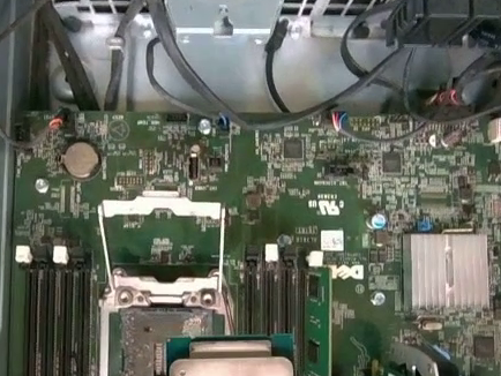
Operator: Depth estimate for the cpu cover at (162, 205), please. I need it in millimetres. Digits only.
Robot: 253
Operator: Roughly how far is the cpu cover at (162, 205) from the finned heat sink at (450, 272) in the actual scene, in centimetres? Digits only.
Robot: 16.5
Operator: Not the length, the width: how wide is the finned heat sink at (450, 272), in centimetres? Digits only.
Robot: 4.7
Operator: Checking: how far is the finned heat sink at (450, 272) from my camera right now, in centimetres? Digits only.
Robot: 25.4
